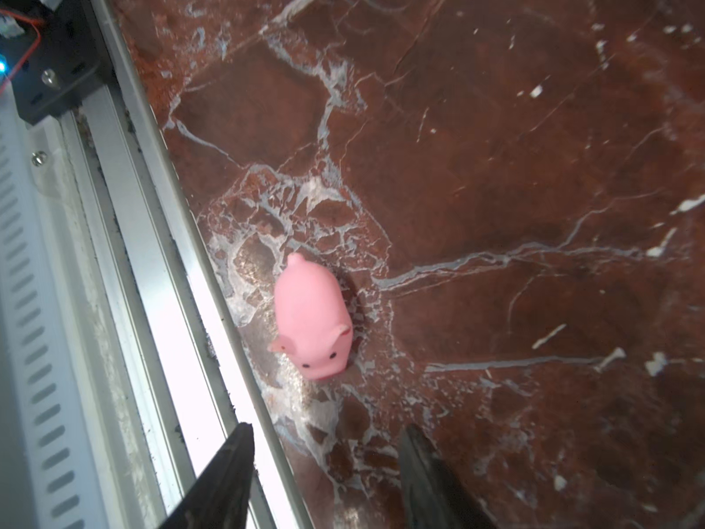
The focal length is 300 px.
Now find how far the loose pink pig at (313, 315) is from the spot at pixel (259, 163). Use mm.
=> around 92 mm
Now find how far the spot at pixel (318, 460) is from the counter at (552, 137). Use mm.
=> around 172 mm
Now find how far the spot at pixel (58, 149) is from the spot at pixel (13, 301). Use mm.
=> around 94 mm
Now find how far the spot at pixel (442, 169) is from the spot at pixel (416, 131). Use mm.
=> around 24 mm
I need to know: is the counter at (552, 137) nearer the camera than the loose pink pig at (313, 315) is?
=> nope
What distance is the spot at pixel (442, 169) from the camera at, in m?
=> around 0.149 m
